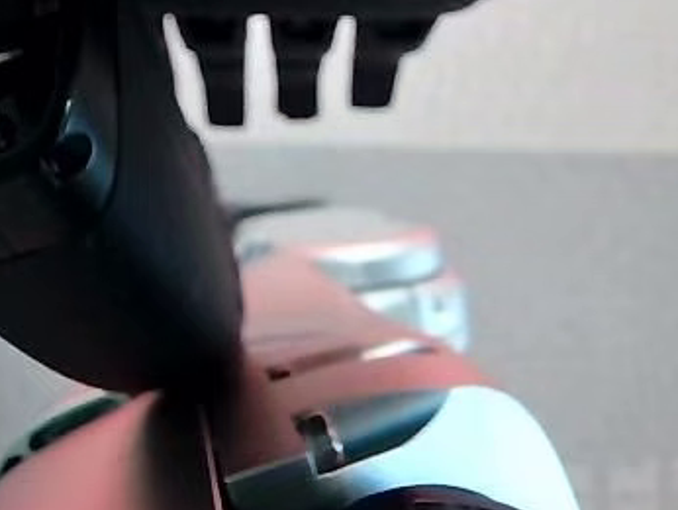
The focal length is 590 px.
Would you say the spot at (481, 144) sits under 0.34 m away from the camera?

nope

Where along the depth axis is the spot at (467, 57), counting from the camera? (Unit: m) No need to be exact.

0.68 m

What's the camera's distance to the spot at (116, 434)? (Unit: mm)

111 mm

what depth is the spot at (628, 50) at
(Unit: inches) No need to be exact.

28 in

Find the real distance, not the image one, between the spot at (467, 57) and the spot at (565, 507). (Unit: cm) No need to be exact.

61 cm

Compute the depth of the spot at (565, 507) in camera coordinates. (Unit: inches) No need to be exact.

6 in

